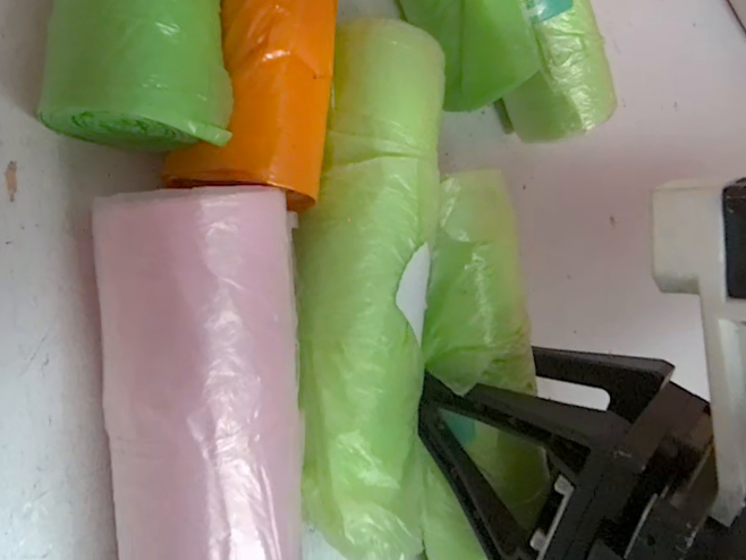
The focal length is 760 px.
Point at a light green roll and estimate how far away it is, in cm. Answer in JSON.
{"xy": [371, 221], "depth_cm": 23.1}
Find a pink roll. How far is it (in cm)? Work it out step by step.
Pixel: (191, 249)
Edges: (113, 476), (301, 462)
Apparent size = sqrt((301 - 113)^2 + (476 - 462)^2) = 189 px
Real size: about 4.8 cm
Depth = focal length * real size / apparent size = 760 * 4.8 / 189 = 19.3 cm
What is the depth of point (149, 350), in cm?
19.0
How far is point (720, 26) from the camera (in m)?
0.577
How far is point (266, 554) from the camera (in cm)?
19.3
